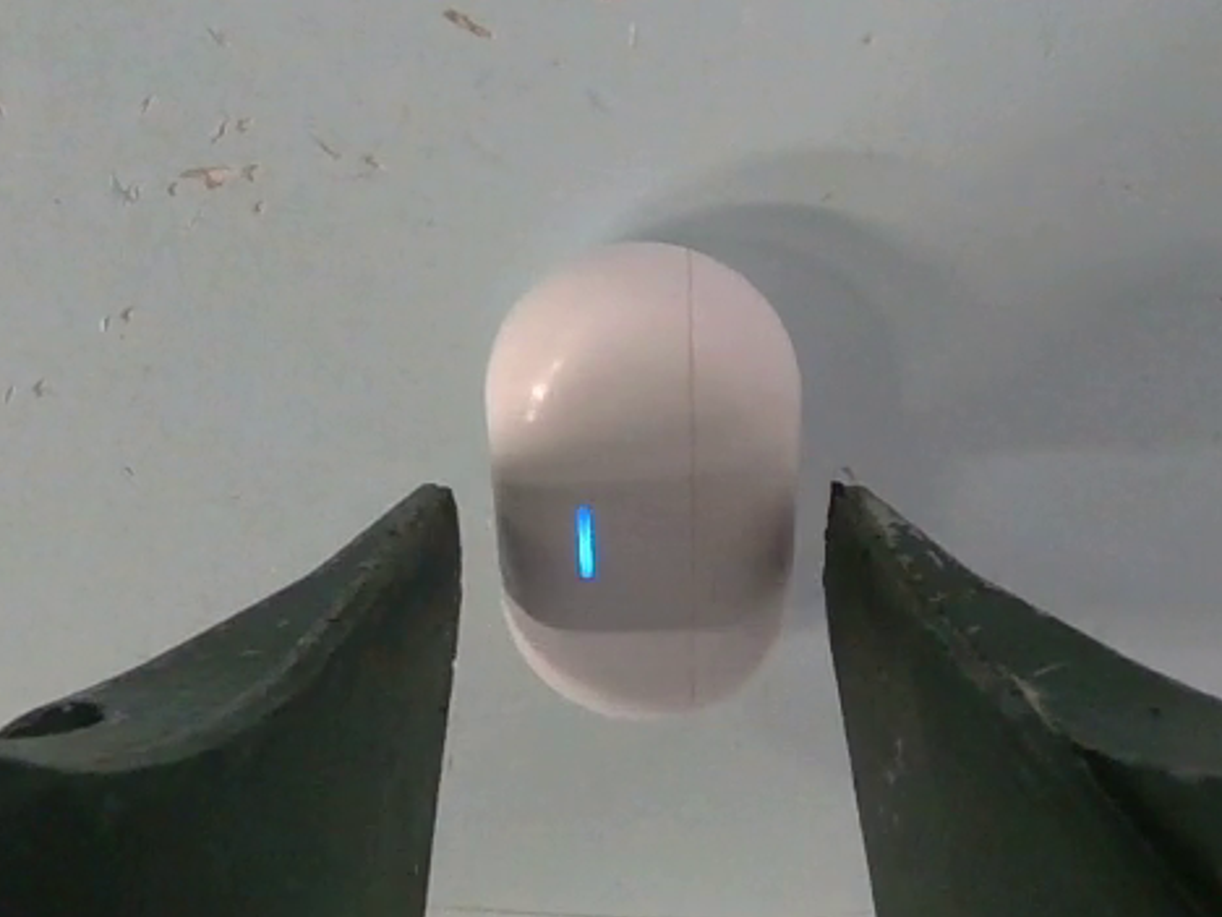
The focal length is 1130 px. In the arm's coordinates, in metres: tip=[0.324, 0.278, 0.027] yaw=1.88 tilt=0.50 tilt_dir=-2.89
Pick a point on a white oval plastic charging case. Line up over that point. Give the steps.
White oval plastic charging case: pixel (641, 380)
Where the gripper would land: (642, 507)
Gap right in the picture ≈ -0.001 m
Gap up in the picture ≈ 0.024 m
Picture right, in the arm's axes = (cos(yaw), sin(yaw)) = (cos(1.88), sin(1.88)) = (-0.304, 0.953)
Picture up, in the arm's axes = (-sin(yaw), cos(yaw)) = (-0.953, -0.304)
Move = gap right × picture right + gap up × picture up = -0.001 × (-0.304, 0.953) + 0.024 × (-0.953, -0.304) = (-0.023, -0.008) m
New position = tip + move = (0.324, 0.278) + (-0.023, -0.008) = (0.301, 0.270) m
Length of the move = √((-0.023)² + (-0.008)²) = 0.024 m
Lined up to begin with (within 0.02 m)? 0.024 ≥ 0.02, so no
